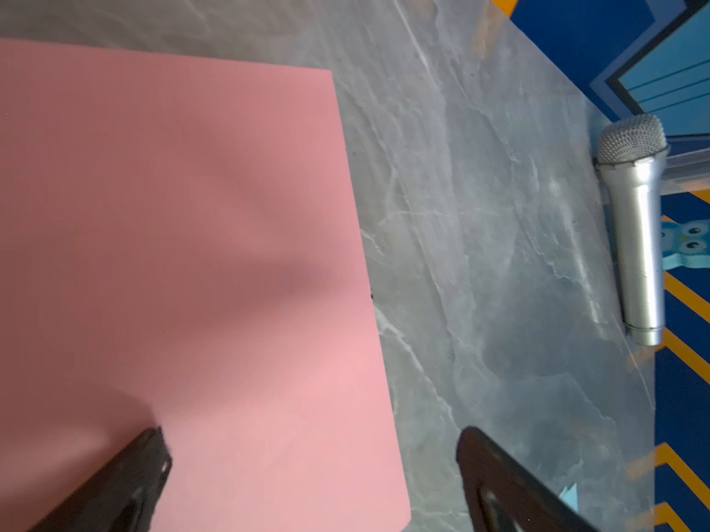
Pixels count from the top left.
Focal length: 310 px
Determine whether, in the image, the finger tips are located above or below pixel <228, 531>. above
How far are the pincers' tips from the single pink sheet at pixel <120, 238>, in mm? approximately 83 mm
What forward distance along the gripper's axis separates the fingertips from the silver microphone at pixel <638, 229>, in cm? approximately 22.9 cm
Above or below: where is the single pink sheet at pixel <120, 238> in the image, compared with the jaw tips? above
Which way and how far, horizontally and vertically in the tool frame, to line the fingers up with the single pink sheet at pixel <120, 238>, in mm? 58 mm to the left, 54 mm up
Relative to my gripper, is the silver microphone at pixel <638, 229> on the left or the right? right
